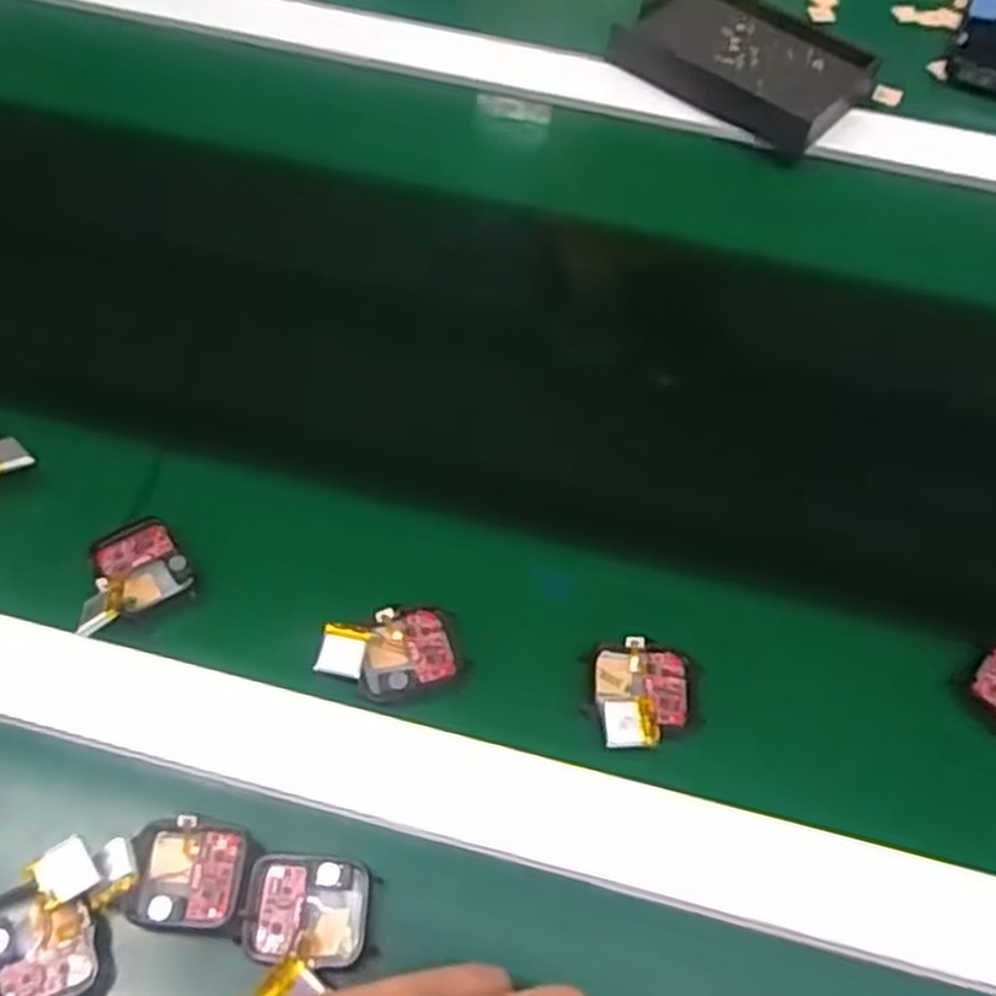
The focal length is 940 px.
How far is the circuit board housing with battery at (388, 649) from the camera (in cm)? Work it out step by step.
Endpoints: (315, 673), (455, 637)
True span: about 5.8 cm
Apparent span = sqrt((455 - 315)^2 + (673 - 637)^2) = 145 px
Distance from the camera = focal length * true span / apparent span = 940 * 5.8 / 145 = 37.6 cm
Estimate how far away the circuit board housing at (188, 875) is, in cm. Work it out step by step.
Endpoints: (131, 852), (255, 852)
True span: about 4.3 cm
Apparent span = 255 - 131 = 124 px
Distance from the camera = focal length * true span / apparent span = 940 * 4.3 / 124 = 32.6 cm
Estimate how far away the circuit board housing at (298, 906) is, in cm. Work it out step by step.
Endpoints: (241, 914), (370, 914)
True span: about 4.5 cm
Apparent span = 370 - 241 = 129 px
Distance from the camera = focal length * true span / apparent span = 940 * 4.5 / 129 = 32.8 cm
